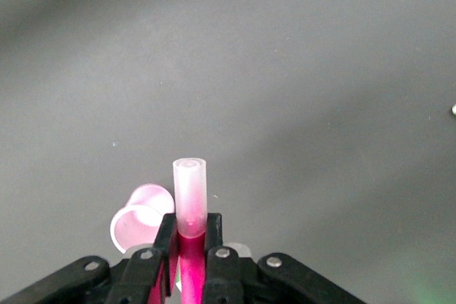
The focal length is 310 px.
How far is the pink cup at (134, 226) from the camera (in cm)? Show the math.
Actual span ≈ 12.8 cm
Edge pixels: (117, 249), (165, 188)
Apparent span = √((165 − 117)² + (249 − 188)²) = 78 px
Distance = focal length × actual span ÷ apparent span = 310 × 12.8 ÷ 78 = 50.9 cm
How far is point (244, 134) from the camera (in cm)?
54.0
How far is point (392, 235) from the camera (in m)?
0.574
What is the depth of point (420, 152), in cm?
54.1
